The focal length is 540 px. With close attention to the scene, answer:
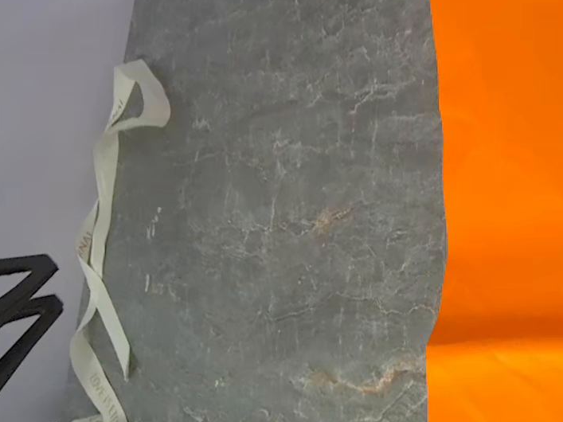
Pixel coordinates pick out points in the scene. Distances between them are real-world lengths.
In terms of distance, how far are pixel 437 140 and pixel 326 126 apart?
4.12 inches

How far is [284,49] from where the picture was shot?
1.453 ft

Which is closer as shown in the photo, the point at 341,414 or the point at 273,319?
the point at 341,414

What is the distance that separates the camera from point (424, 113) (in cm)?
31.4

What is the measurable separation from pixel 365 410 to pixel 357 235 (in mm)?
103

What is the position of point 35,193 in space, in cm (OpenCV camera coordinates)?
(-27.1, -1.7, 74.0)

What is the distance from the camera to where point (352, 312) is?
0.346 m

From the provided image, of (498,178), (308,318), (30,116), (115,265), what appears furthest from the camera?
(30,116)

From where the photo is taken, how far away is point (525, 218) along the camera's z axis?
20.7cm

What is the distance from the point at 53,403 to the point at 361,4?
0.650 metres

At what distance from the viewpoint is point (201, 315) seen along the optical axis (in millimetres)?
501

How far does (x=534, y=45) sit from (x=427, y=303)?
0.472 ft

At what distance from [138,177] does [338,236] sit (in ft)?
1.101

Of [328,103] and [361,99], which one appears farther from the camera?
[328,103]

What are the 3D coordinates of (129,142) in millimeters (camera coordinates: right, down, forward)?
(-157, -71, 675)

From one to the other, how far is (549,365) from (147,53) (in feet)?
1.908

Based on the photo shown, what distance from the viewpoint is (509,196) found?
0.705 ft

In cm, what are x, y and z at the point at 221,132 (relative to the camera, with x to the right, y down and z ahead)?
(-4.5, -6.4, 50.9)

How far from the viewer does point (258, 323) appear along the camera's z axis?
16.93 inches

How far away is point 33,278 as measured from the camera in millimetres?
459

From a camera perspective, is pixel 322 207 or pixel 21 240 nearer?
pixel 322 207

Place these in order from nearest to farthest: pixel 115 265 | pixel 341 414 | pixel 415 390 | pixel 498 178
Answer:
pixel 498 178 < pixel 415 390 < pixel 341 414 < pixel 115 265

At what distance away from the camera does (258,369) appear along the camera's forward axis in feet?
1.388
